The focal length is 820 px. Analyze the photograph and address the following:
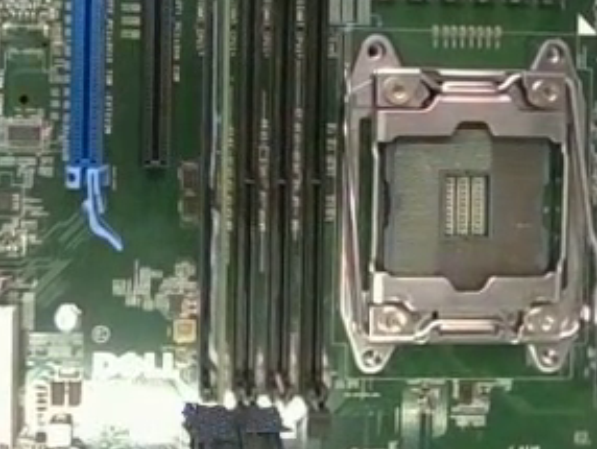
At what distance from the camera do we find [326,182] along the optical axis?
25.9 cm

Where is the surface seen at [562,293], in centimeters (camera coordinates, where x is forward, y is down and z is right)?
(27.3, 2.1, 8.2)

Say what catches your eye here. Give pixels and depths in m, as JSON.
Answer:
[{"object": "motherboard", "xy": [51, 308], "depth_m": 0.251}]

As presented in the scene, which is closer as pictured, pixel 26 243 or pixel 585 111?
pixel 26 243

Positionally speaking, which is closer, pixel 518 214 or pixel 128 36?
pixel 128 36

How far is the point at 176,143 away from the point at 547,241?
12.1 cm

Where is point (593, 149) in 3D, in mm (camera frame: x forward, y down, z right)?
(273, -25, 93)

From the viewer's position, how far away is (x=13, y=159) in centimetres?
24.4

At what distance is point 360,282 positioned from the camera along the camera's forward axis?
26.3 centimetres

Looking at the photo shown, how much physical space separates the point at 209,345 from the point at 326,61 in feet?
0.31

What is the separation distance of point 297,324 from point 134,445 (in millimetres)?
63

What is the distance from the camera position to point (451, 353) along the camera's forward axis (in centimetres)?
27.2

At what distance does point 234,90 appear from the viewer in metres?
0.25

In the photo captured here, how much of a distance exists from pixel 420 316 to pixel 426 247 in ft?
0.07

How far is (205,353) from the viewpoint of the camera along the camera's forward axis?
0.26m

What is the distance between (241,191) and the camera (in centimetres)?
25.5

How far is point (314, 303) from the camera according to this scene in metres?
0.26
